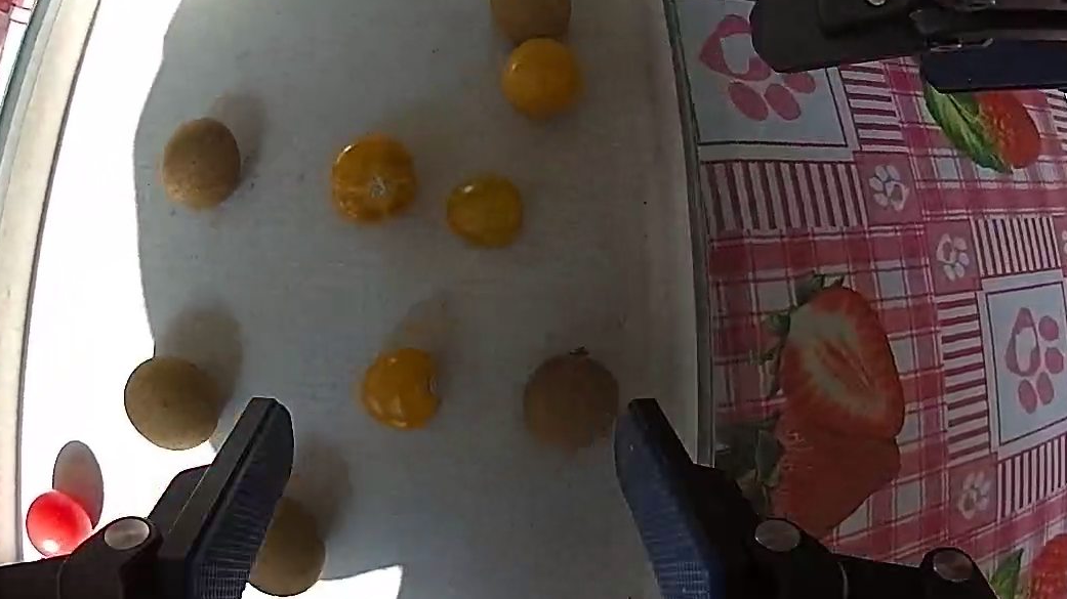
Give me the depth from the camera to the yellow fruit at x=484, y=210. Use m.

That's 0.171 m.

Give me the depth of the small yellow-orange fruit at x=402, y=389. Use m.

That's 0.158 m.

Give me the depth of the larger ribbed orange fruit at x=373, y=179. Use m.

That's 0.173 m.

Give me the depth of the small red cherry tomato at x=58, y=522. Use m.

That's 0.147 m.

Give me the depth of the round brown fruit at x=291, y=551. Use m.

That's 0.145 m.

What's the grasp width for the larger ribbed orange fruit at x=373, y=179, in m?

I'd say 0.024 m.

